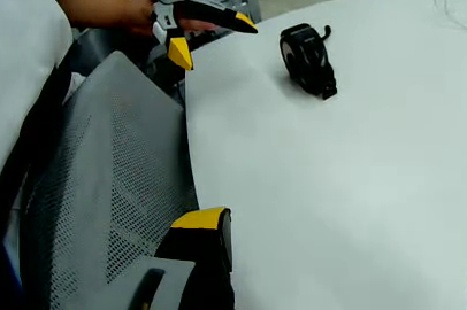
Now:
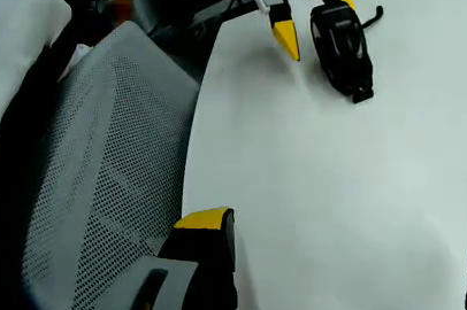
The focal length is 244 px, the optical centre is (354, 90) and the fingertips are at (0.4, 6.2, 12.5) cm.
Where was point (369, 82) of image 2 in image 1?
[332, 82]
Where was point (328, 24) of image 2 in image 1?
[298, 42]
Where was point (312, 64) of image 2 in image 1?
[282, 77]
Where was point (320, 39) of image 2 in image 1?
[291, 54]
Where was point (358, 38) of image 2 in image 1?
[321, 50]
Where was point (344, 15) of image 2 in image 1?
[309, 34]
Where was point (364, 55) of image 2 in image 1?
[326, 63]
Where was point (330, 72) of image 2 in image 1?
[302, 79]
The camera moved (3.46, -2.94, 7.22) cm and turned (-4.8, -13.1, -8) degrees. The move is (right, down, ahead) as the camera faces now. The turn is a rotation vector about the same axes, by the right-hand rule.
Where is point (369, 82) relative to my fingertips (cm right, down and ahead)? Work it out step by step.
In image 1: (332, 82)
Lens distortion: small
With the camera's turn undone = (332, 82) rotated by (4.8, 13.1, 8) degrees = (391, 62)
Disparity in x = 391 - 369 = 22 px
Pixels from centre = 391 - 354 = 37 px
Depth = (focal length × move right - pixels from centre × move ahead) / disparity = (244 × 3.46 - 37 × 7.22) / 22 = (844.24 - 267.14) / 22 = 577.1 / 22 = 26.2 cm
Right of the camera = (x - centre x) × depth / focal length = (369 - 354) × 26.2 / 244 = 1.6 cm
Down from the camera = (y - centre y) × depth / focal length = (82 - 90) × 26.2 / 244 = -0.9 cm
From the fingertips = (right, down, depth) - fingertips = (1.6, -0.9, 26.2) - (0.4, 6.2, 12.5) = (1.2, -7.1, 13.7) cm
Would the fingertips close on that exact spot? no
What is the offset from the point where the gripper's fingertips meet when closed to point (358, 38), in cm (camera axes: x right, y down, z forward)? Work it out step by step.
In image 1: (321, 50)
Lens distortion: small
With the camera's turn undone = (321, 50) rotated by (4.8, 13.1, 8) degrees = (384, 28)
Disparity in x = 384 - 358 = 26 px
Pixels from centre = 384 - 354 = 30 px
Depth = (focal length × move right - pixels from centre × move ahead) / disparity = (244 × 3.46 - 30 × 7.22) / 26 = (844.24 - 216.6) / 26 = 627.64 / 26 = 24.1 cm
Right of the camera ≈ 0.4 cm
Down from the camera ≈ -5.3 cm
From the fingertips = (right, down, depth) - fingertips = (0.4, -5.3, 24.1) - (0.4, 6.2, 12.5) = (0.0, -11.5, 11.6) cm
Would the fingertips close on that exact spot? no
